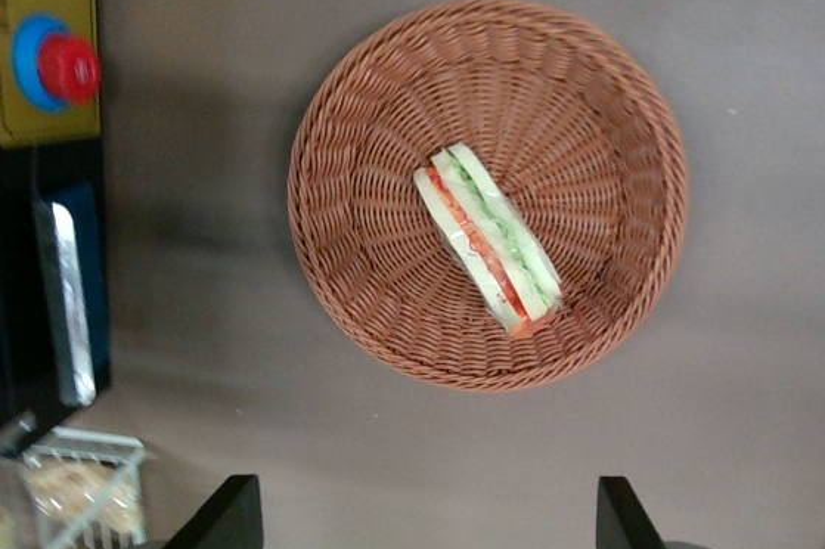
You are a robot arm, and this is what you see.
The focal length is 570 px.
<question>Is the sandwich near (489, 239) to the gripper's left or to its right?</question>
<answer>Confirmed: right.</answer>
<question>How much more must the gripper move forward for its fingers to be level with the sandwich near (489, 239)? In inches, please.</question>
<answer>9.7 in.</answer>
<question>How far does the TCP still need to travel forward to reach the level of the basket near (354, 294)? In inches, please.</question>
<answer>The basket near (354, 294) is 12.5 in ahead.</answer>
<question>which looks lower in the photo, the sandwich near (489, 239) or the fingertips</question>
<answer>The fingertips are lower in the photo.</answer>
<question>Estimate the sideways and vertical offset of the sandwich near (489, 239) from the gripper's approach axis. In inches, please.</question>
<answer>To line the gripper up with the sandwich near (489, 239) in its own frame, it should move 0.9 in to the right and 2.2 in up.</answer>
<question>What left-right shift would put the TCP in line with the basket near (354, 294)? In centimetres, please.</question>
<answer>8.6 cm to the left to line up with the basket near (354, 294).</answer>
